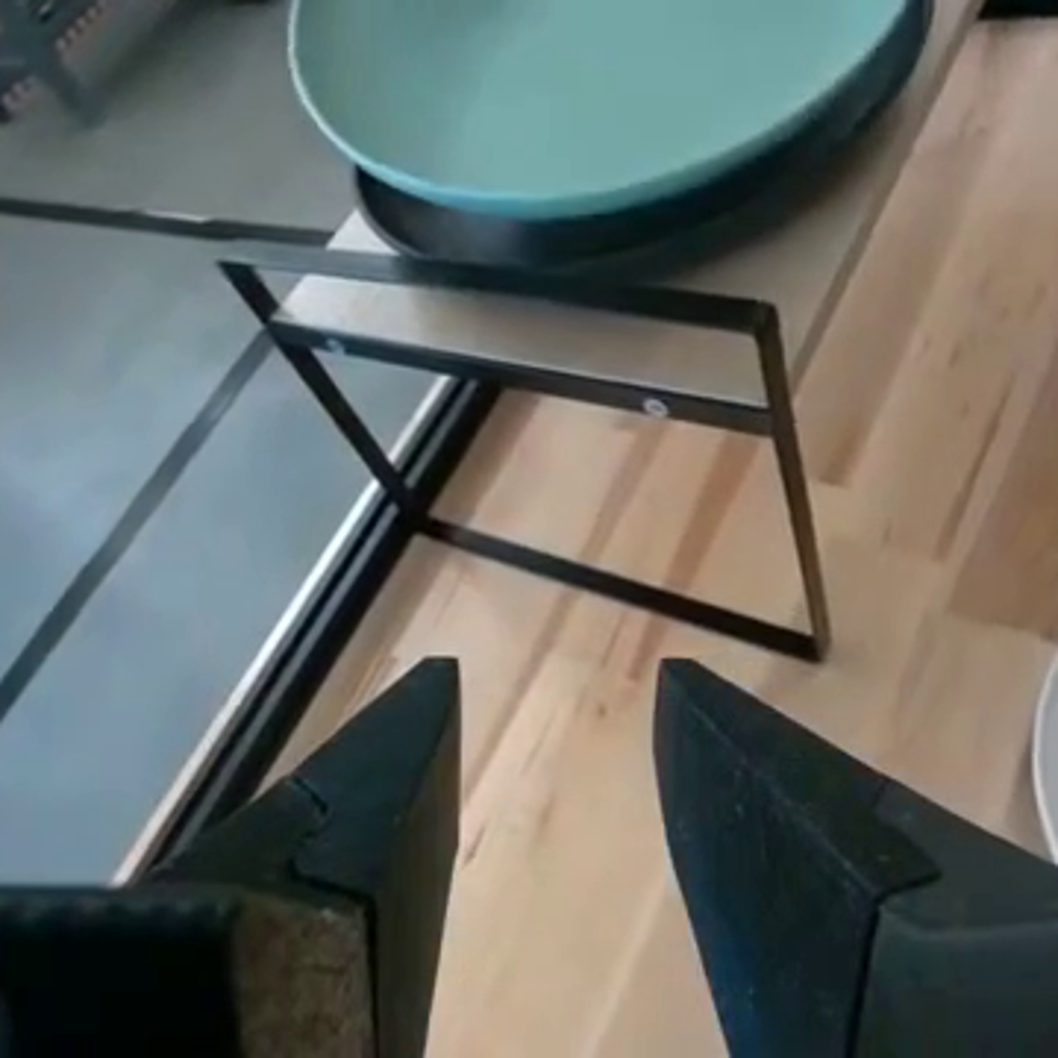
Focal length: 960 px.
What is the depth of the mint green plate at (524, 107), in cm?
28.4
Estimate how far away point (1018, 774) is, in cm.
31.8
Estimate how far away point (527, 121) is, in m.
0.307
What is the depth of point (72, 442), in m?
2.183
